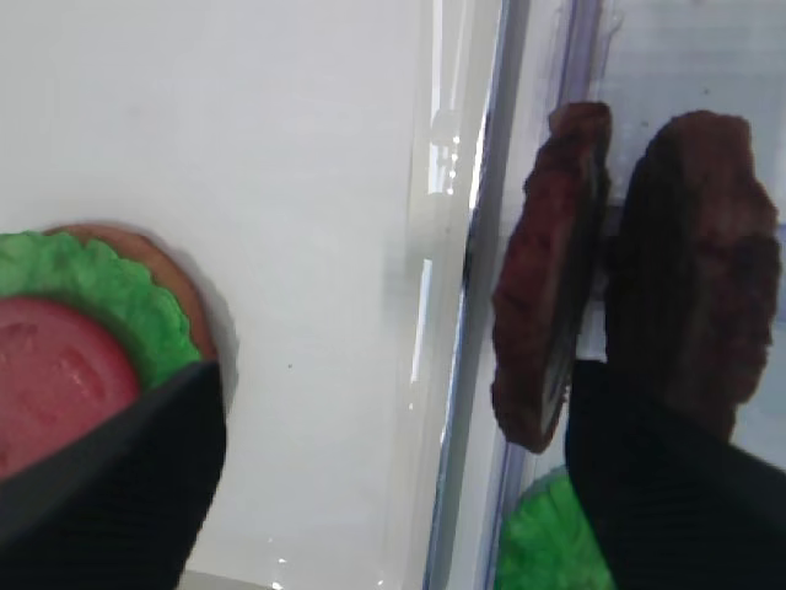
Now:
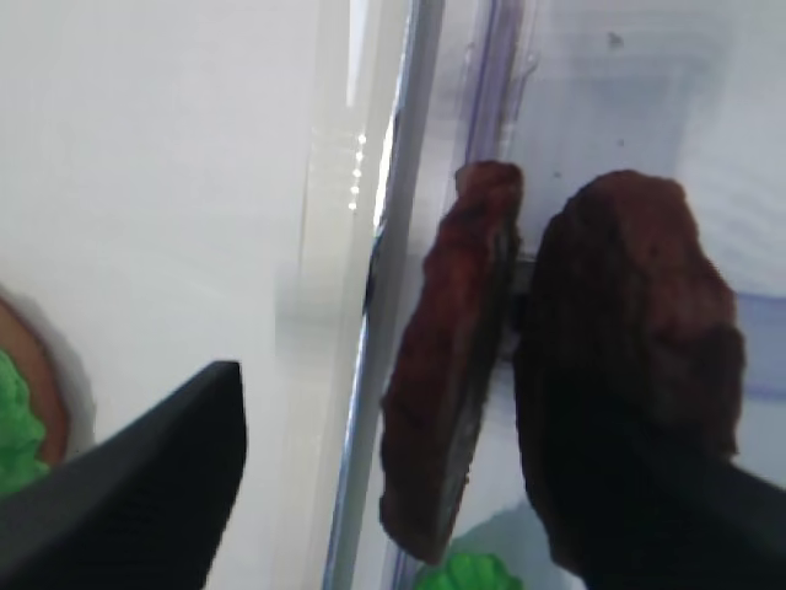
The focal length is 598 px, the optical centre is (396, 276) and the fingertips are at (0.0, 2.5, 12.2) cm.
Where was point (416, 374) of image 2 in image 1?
[521, 270]
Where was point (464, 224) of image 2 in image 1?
[559, 151]
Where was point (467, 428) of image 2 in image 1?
[566, 338]
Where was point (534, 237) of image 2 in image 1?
[623, 182]
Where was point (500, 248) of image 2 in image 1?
[591, 174]
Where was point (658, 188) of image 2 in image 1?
[724, 124]
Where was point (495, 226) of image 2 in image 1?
[587, 151]
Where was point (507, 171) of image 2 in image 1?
[597, 107]
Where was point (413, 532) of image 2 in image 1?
[522, 407]
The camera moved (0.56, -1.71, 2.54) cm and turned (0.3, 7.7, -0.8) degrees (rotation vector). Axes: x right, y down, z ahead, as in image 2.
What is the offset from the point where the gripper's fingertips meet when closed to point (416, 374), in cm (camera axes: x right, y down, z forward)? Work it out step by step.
In image 1: (521, 270)
Lens distortion: small
Without the rotation = (521, 270) rotated by (-0.3, -7.7, 0.8) degrees = (439, 274)
Parallax in y = 274 - 374 = -100 px
Pixels from centre = 274 - 276 = -2 px
Depth = (focal length * move down - pixels from centre * move ahead) / parallax = (598 * (-1.71) - (-2) * 2.54) / (-100) = (-1022.58 - (-5.08)) / (-100) = -1017.5 / (-100) = 10.2 cm
Right of the camera = (x - centre x) * depth / focal length = (416 - 396) * 10.2 / 598 = 0.3 cm
Down from the camera = (y - centre y) * depth / focal length = (374 - 276) * 10.2 / 598 = 1.7 cm
From the fingertips = (right, down, depth) - fingertips = (0.3, 1.7, 10.2) - (0.0, 2.5, 12.2) = (0.3, -0.8, -2.0) cm
Between the fingers? maybe
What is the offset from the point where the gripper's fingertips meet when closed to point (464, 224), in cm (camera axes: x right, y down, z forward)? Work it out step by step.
In image 1: (559, 151)
Lens distortion: small
Without the rotation = (559, 151) rotated by (-0.3, -7.7, 0.8) degrees = (477, 159)
Parallax in y = 159 - 224 = -65 px
Pixels from centre = 159 - 276 = -117 px
Depth = (focal length * move down - pixels from centre * move ahead) / parallax = (598 * (-1.71) - (-117) * 2.54) / (-65) = (-1022.58 - (-297.18)) / (-65) = -725.4 / (-65) = 11.2 cm
Right of the camera = (x - centre x) * depth / focal length = (464 - 396) * 11.2 / 598 = 1.3 cm
Down from the camera = (y - centre y) * depth / focal length = (224 - 276) * 11.2 / 598 = -1.0 cm
From the fingertips = (right, down, depth) - fingertips = (1.3, -1.0, 11.2) - (0.0, 2.5, 12.2) = (1.3, -3.5, -1.0) cm
Between the fingers? no
